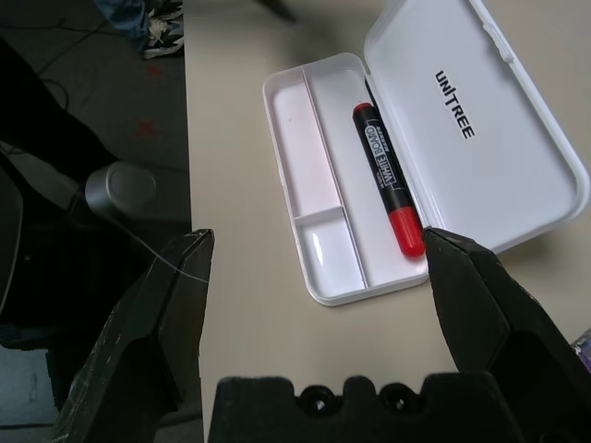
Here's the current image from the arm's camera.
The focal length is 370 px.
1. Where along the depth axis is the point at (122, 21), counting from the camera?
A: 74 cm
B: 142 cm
B
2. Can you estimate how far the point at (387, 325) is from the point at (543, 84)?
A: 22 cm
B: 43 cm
A
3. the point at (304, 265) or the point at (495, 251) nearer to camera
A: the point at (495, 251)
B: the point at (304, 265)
A
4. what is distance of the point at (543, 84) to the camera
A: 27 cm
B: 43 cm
A
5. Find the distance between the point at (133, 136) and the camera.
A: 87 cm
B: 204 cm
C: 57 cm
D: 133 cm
D
